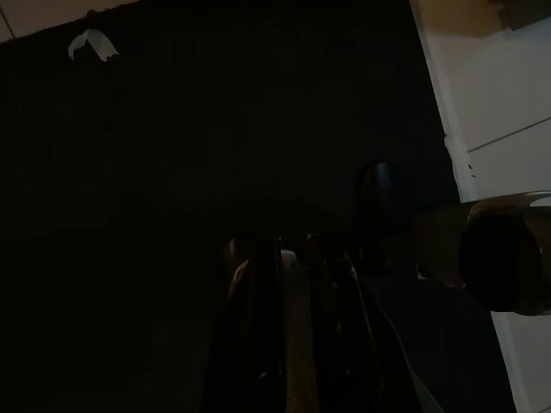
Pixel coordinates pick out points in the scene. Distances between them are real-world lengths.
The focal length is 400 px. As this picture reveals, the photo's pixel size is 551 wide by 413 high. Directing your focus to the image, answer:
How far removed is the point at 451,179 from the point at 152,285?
20.76 inches

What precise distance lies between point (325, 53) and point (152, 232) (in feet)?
1.267

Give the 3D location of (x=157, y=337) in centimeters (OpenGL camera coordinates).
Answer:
(-18.8, -21.0, -63.3)

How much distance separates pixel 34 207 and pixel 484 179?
0.734 meters

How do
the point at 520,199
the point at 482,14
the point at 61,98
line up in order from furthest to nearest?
1. the point at 482,14
2. the point at 61,98
3. the point at 520,199

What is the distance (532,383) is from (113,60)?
94.4cm

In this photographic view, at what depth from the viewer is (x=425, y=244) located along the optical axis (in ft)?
1.505

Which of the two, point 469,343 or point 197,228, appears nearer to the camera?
point 197,228

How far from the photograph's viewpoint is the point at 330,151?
645mm

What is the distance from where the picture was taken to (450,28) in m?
0.660

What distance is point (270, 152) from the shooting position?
2.070 ft

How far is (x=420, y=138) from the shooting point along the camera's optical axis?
671 mm

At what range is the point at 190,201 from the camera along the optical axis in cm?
62.0

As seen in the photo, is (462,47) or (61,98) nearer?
(61,98)

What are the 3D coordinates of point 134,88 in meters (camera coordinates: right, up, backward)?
(-0.209, 0.174, -0.591)

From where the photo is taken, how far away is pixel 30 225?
58.6cm

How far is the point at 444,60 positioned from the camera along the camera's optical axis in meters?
0.666

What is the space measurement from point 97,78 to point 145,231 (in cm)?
23.4

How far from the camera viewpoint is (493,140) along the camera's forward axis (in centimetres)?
70.1

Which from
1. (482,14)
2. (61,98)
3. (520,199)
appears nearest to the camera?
(520,199)

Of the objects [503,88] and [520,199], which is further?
[503,88]

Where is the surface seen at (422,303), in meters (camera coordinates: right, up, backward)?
(0.259, -0.171, -0.704)

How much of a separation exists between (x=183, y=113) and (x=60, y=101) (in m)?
0.175
